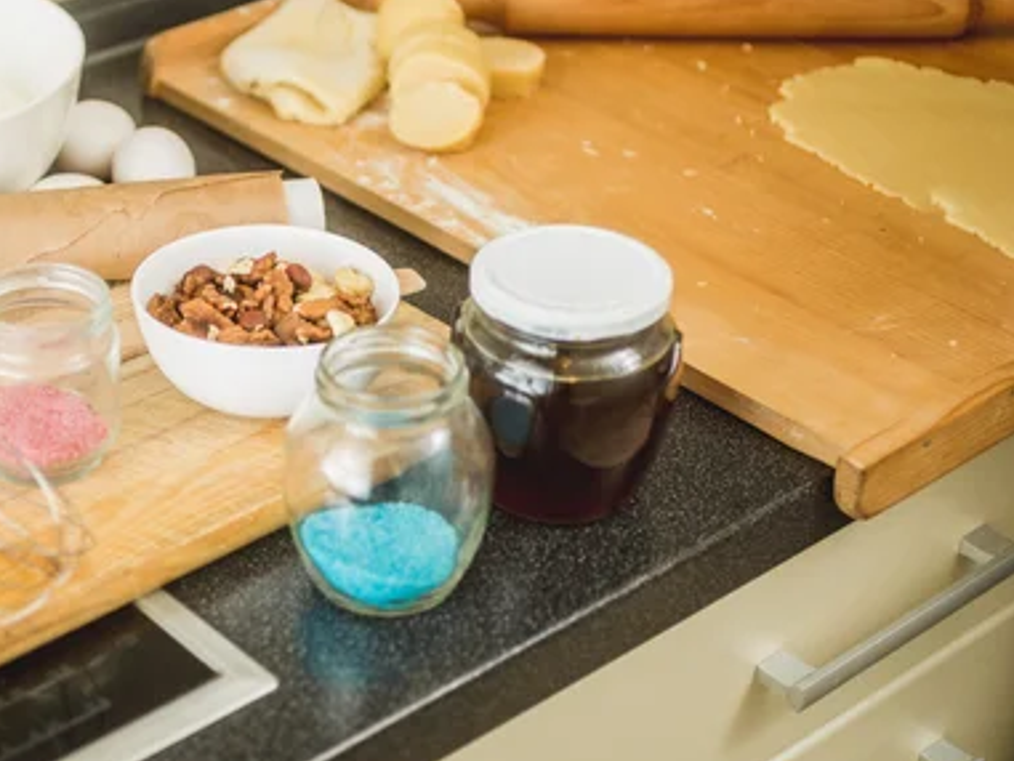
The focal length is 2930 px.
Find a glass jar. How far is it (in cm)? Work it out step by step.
Location: (570, 368)
Opposite edges: (565, 227), (576, 522)
Size in pixels = √((576 − 565)² + (522 − 227)²) = 295 px
Real size ≈ 13.2 cm
Distance = focal length × real size / size in pixels = 2930 × 13.2 / 295 = 131.1 cm
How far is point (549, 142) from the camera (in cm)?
166.9
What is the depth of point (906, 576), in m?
1.500
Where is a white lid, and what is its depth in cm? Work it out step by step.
Location: (570, 283)
Opposite edges: (472, 278), (669, 288)
Size in pixels = √((669 − 472)² + (288 − 278)²) = 197 px
Real size ≈ 8.9 cm
Distance = focal length × real size / size in pixels = 2930 × 8.9 / 197 = 132.4 cm
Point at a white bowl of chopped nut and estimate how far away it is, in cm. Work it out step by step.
Location: (256, 312)
Opposite edges: (145, 336), (397, 280)
Size in pixels = √((397 − 145)² + (336 − 280)²) = 258 px
Real size ≈ 12.3 cm
Distance = focal length × real size / size in pixels = 2930 × 12.3 / 258 = 139.7 cm
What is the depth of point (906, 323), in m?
1.492
